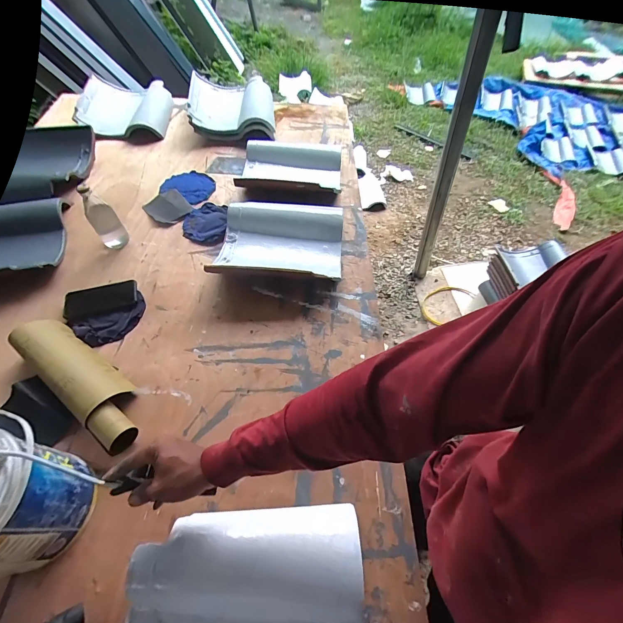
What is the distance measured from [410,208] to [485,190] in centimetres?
58.1

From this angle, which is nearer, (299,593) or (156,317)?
(299,593)

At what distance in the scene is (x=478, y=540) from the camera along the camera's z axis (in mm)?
358

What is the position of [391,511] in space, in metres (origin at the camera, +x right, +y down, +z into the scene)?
(0.132, 0.328, 0.515)

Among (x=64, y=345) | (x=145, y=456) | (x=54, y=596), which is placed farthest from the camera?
(x=64, y=345)

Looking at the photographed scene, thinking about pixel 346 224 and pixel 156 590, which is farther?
pixel 346 224

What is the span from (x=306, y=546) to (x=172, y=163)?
3.825ft

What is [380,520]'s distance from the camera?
0.507m

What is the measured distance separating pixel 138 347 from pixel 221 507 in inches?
15.11

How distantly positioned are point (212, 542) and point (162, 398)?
0.286 m

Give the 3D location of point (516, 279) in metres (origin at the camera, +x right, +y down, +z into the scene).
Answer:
(0.900, -0.142, 1.380)

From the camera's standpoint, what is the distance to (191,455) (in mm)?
405

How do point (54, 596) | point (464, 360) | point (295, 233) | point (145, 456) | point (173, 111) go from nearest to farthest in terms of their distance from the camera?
point (464, 360)
point (145, 456)
point (54, 596)
point (295, 233)
point (173, 111)

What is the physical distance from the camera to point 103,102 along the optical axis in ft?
3.974

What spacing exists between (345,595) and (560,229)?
235.6 centimetres

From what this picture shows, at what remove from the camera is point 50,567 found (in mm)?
480

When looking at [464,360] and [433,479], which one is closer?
[464,360]

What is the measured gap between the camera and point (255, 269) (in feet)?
2.377

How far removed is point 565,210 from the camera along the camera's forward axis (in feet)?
6.931

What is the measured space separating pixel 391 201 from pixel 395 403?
7.049 feet

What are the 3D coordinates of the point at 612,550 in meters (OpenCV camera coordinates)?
(0.172, 0.136, 0.179)

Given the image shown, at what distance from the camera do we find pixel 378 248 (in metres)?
1.927

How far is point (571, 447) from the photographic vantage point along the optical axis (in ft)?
0.682
